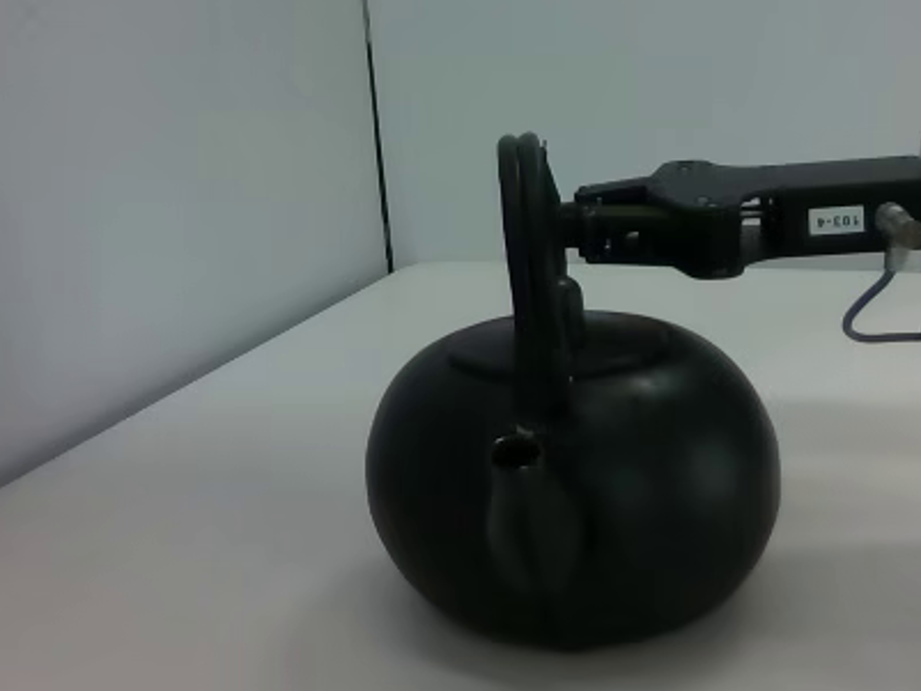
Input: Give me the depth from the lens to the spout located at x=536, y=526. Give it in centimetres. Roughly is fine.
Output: Roughly 39 centimetres from the viewpoint.
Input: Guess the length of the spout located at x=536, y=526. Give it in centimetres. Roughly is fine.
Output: I'd guess 4 centimetres.
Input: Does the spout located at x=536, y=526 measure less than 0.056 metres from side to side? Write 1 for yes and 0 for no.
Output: 1
